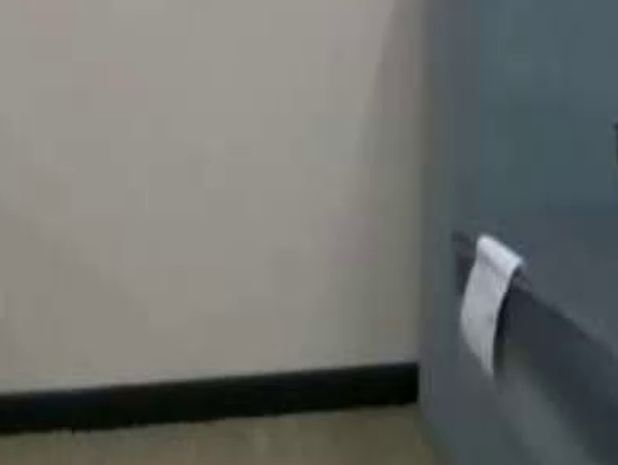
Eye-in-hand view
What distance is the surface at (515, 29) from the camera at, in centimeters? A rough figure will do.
The depth is 96 centimeters.

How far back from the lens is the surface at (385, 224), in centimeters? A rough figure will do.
Roughly 115 centimeters.

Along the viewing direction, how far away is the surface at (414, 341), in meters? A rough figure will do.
The camera is 1.20 meters from the surface at (414, 341).

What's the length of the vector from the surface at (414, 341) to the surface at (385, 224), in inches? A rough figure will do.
Estimated: 6 inches.

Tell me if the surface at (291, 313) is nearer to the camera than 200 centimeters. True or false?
true

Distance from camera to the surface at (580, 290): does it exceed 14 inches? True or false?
true

